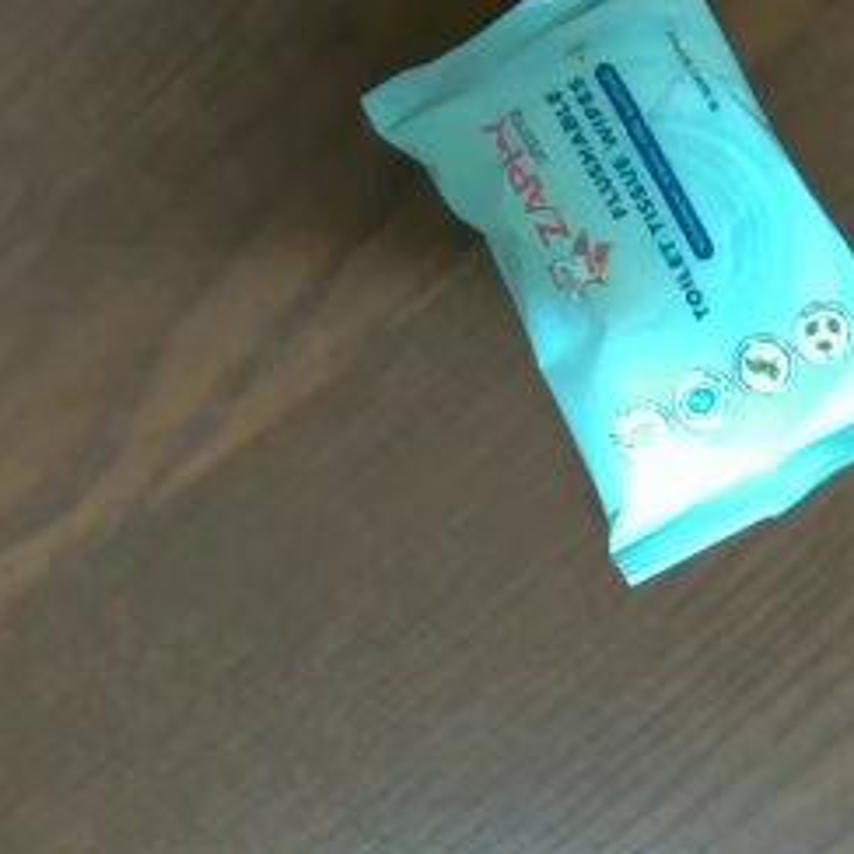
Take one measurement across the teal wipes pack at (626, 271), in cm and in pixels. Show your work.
Actual span ≈ 6.8 cm
Endpoints: (528, 327), (796, 176)
Span in the image = √((796 − 528)² + (327 − 176)²) = 308 px
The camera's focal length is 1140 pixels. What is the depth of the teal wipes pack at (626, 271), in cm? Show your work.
Distance = focal length × actual span / span in the image = 1140 × 6.8 / 308 = 25.2 cm
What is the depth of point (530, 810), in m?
0.28
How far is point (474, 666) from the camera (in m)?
0.28
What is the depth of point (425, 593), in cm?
28.3
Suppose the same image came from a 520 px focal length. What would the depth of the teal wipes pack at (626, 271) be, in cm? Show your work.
Distance = focal length × actual span / span in the image = 520 × 6.8 / 308 = 11.5 cm
